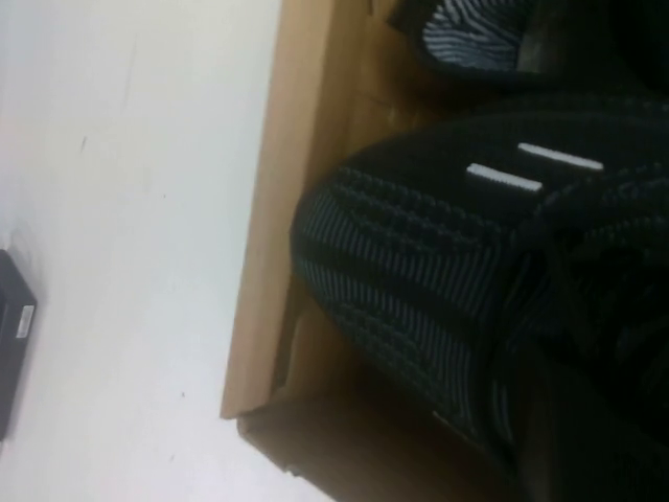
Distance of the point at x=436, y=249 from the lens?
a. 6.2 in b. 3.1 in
a.
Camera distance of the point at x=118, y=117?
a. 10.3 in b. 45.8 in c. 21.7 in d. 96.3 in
c.
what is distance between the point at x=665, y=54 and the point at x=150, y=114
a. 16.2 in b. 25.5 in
a.
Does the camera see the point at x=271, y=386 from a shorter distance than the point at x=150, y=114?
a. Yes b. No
a.
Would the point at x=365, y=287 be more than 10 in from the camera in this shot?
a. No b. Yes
a.
